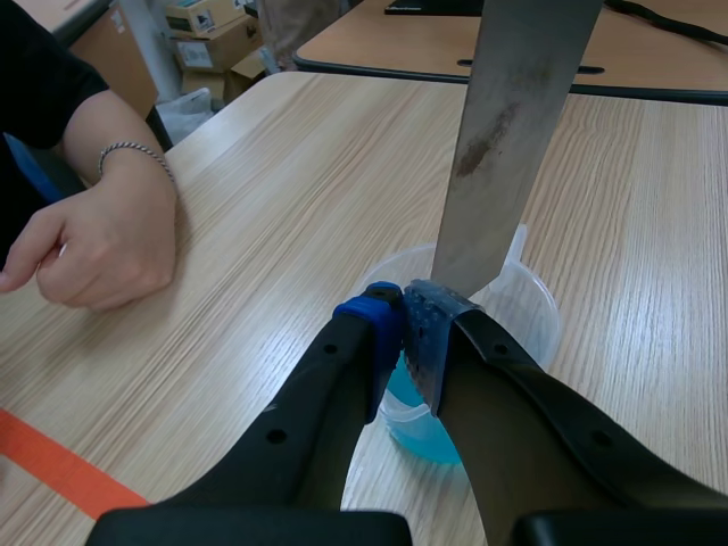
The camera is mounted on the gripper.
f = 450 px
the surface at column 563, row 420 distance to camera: 6.8 centimeters.
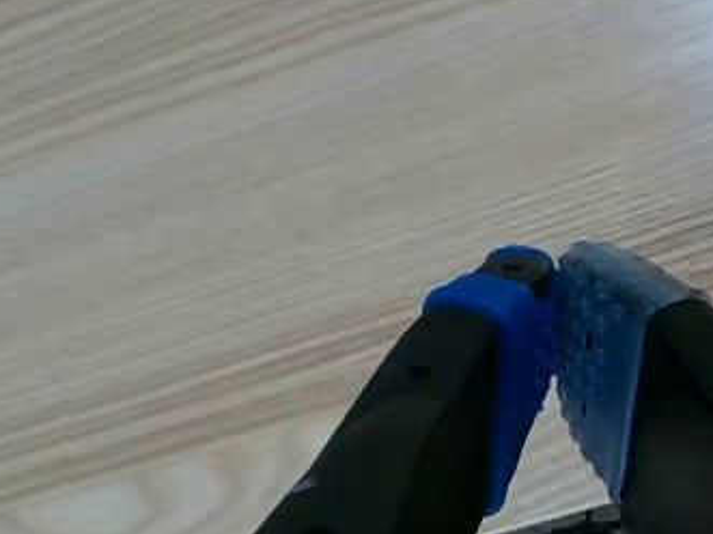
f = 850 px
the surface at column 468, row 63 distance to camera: 20.3 centimeters.
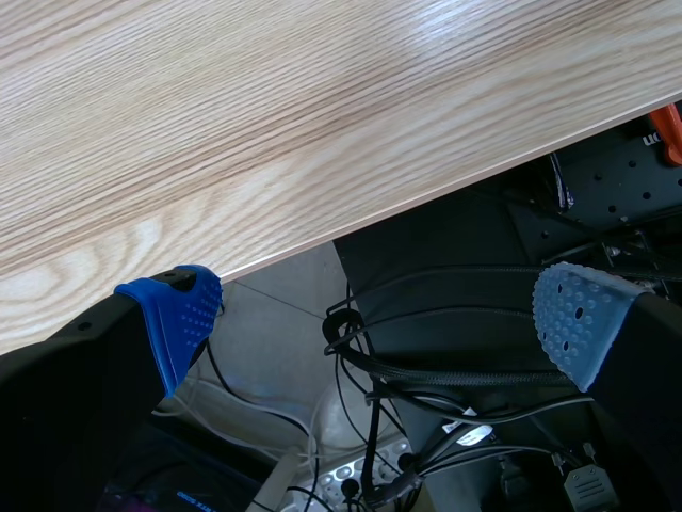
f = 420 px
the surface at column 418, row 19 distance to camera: 16.3 centimeters.
